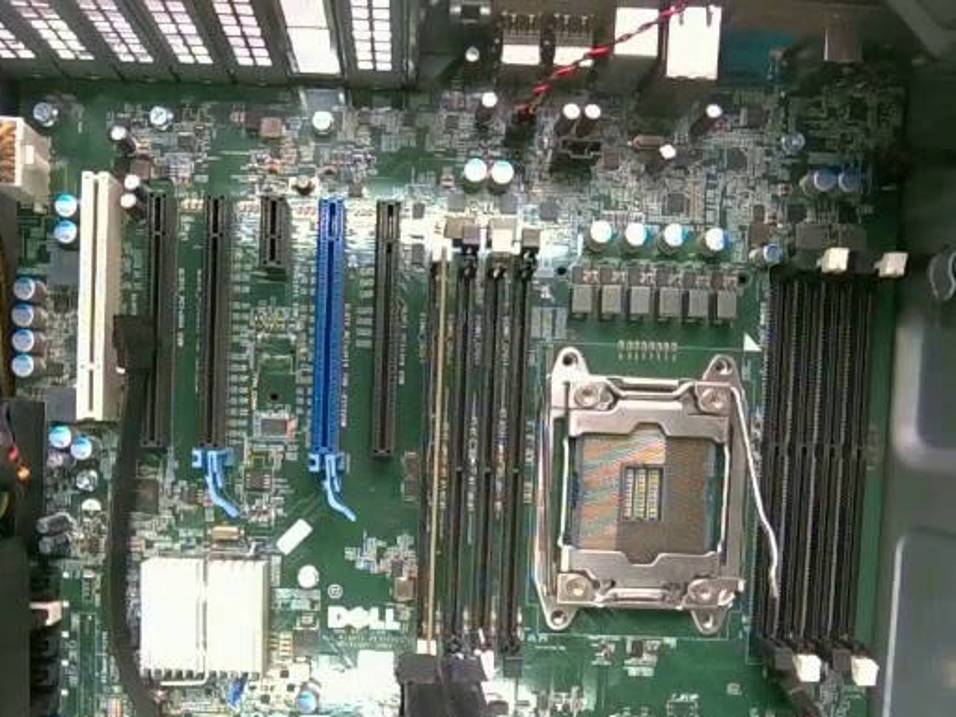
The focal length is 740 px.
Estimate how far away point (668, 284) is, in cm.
26.5
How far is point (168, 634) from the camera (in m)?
0.262
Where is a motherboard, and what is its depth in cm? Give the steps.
Position in the image: (476, 395)
Edges: (50, 452), (881, 437)
Apparent size = √((881 - 50)² + (452 - 437)²) = 831 px
Physical size ≈ 30.3 cm
Distance from the camera = focal length · physical size / apparent size = 740 · 30.3 / 831 = 27.0 cm
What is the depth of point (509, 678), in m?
0.272
